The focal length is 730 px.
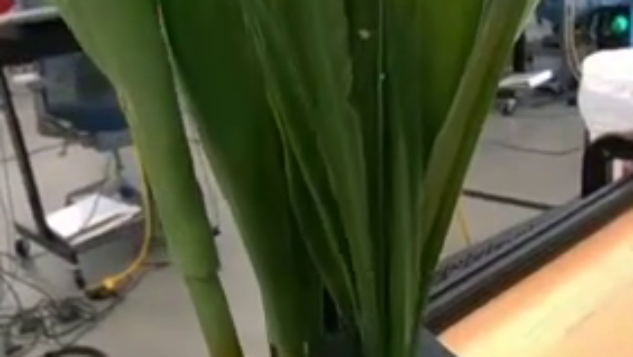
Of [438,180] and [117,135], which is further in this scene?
[117,135]

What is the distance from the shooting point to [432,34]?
0.09 m

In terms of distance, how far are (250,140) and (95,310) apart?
2604mm

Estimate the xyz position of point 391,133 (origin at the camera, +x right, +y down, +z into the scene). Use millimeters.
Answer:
(9, -5, 88)

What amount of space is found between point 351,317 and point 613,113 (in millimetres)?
2443

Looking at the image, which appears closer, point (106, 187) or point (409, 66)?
point (409, 66)

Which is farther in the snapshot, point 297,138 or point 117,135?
point 117,135

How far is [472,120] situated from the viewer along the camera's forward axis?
0.09 meters

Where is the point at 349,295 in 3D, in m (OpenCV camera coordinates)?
(0.004, 0.015, 0.094)

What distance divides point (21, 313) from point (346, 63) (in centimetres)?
269.0

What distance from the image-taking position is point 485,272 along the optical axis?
19.69 inches

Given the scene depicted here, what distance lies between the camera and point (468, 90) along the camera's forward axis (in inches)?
3.55

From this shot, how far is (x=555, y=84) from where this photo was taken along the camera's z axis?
4729mm

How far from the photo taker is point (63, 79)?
3.02 metres

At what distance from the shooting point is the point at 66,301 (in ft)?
8.36

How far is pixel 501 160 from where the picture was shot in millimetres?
3644

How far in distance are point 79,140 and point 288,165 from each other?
3.17m

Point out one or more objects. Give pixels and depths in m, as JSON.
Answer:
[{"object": "green stems", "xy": [349, 111], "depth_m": 0.088}]
